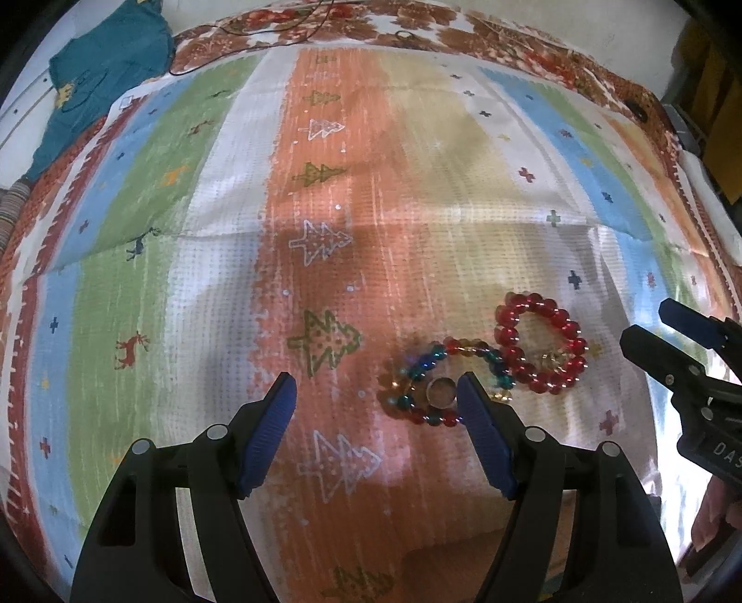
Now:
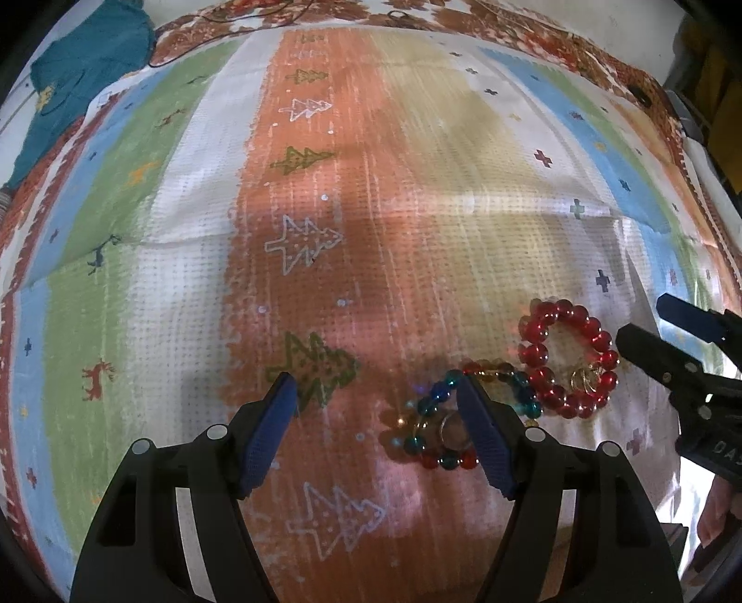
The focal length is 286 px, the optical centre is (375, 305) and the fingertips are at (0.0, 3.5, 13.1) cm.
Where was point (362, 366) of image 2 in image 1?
[365, 338]
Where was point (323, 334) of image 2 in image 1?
[335, 312]
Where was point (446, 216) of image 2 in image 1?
[436, 224]
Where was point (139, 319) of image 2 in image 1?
[178, 298]
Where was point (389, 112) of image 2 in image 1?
[393, 134]
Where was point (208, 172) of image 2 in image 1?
[238, 180]
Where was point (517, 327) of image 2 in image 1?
[493, 314]
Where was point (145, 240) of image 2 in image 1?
[184, 233]
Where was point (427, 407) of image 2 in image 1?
[417, 373]
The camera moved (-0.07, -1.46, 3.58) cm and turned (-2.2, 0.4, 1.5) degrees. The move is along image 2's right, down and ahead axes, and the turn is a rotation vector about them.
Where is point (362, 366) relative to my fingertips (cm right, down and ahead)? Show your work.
Same point in image 1: (365, 338)
Lens distortion: small
With the camera's turn undone = (365, 338) rotated by (2.2, -0.4, -1.5) degrees = (364, 327)
Shift in y = 327 - 366 = -39 px
Pixels from centre = 327 - 305 = 22 px
Depth = (focal length * move down - pixels from centre * move ahead) / shift = (286 * (-1.46) - 22 * 3.58) / (-39) = (-417.56 - 78.76) / (-39) = -496.32 / (-39) = 12.7 cm
Right of the camera = (x - centre x) * depth / focal length = (362 - 375) * 12.7 / 286 = -0.6 cm
Down from the camera = (y - centre y) * depth / focal length = (366 - 305) * 12.7 / 286 = 2.7 cm
Offset = (right, down, depth) - fingertips = (-0.6, 2.7, 12.7) - (0.0, 3.5, 13.1) = (-0.6, -0.8, -0.4) cm
Between the fingers? yes
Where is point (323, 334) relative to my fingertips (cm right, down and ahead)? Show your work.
Same point in image 1: (335, 312)
Lens distortion: small
With the camera's turn undone = (335, 312) rotated by (2.2, -0.4, -1.5) degrees = (333, 302)
Shift in y = 302 - 334 = -32 px
Pixels from centre = 302 - 305 = -3 px
Depth = (focal length * move down - pixels from centre * move ahead) / shift = (286 * (-1.46) - (-3) * 3.58) / (-32) = (-417.56 - (-10.74)) / (-32) = -406.82 / (-32) = 12.7 cm
Right of the camera = (x - centre x) * depth / focal length = (323 - 375) * 12.7 / 286 = -2.3 cm
Down from the camera = (y - centre y) * depth / focal length = (334 - 305) * 12.7 / 286 = 1.3 cm
Offset = (right, down, depth) - fingertips = (-2.3, 1.3, 12.7) - (0.0, 3.5, 13.1) = (-2.3, -2.2, -0.4) cm
Between the fingers? no
